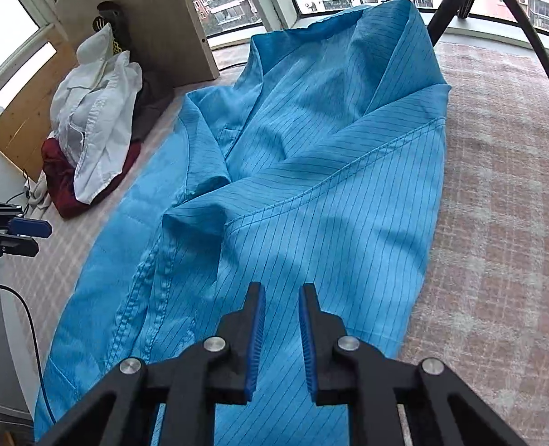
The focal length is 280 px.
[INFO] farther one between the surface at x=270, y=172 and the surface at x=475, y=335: The surface at x=270, y=172
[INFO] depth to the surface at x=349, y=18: 23.9 centimeters
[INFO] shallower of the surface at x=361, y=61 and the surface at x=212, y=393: The surface at x=212, y=393
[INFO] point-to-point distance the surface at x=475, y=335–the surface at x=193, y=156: 28.5 centimeters
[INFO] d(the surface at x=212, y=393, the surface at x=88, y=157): 44.6 centimeters
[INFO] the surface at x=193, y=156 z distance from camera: 27.2 centimeters
